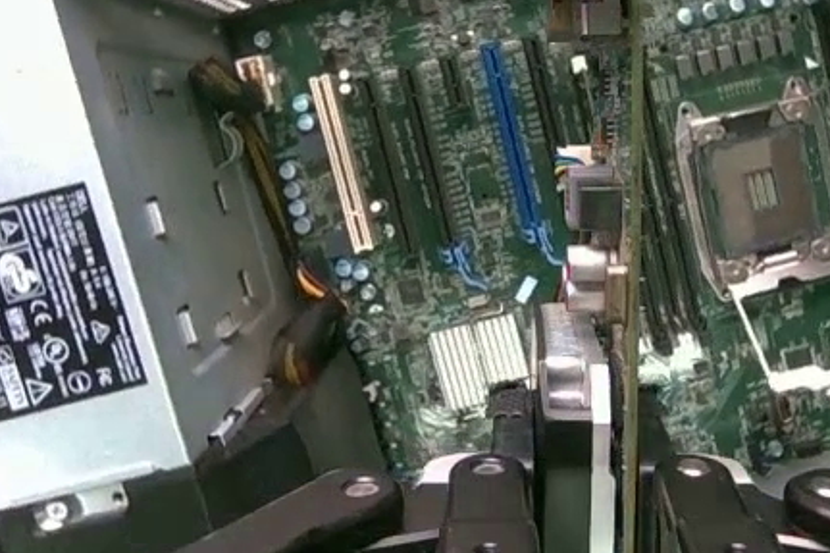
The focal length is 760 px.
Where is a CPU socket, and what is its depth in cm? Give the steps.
Location: (759, 232)
Endpoints: (732, 113), (828, 391)
Apparent size = sqrt((828 - 732)^2 + (391 - 113)^2) = 294 px
True size: about 13.7 cm
Depth = focal length * true size / apparent size = 760 * 13.7 / 294 = 35.4 cm
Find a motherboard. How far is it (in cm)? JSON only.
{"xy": [436, 130], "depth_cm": 37.0}
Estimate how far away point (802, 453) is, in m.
0.391
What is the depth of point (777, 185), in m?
0.378
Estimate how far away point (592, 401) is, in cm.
12.2
